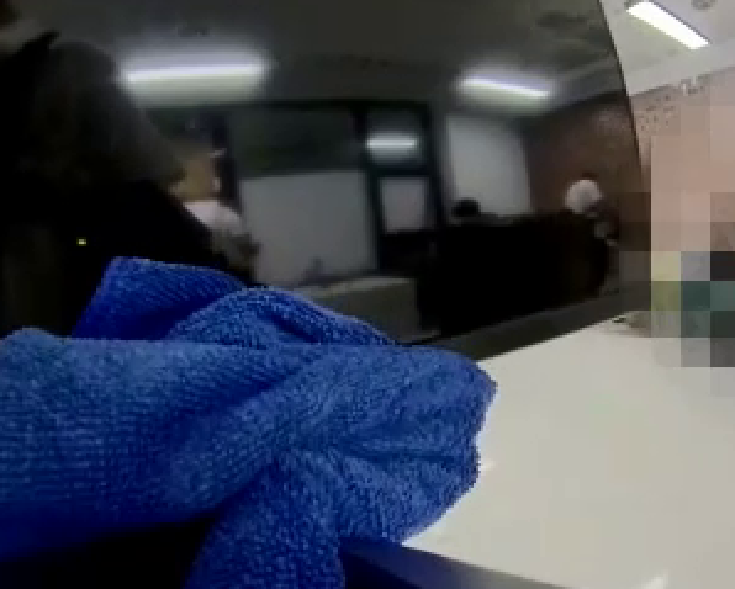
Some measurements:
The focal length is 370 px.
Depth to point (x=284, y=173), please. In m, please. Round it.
3.5 m
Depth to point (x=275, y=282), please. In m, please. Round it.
3.6 m
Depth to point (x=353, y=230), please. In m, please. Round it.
3.9 m
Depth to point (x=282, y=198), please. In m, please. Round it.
3.5 m
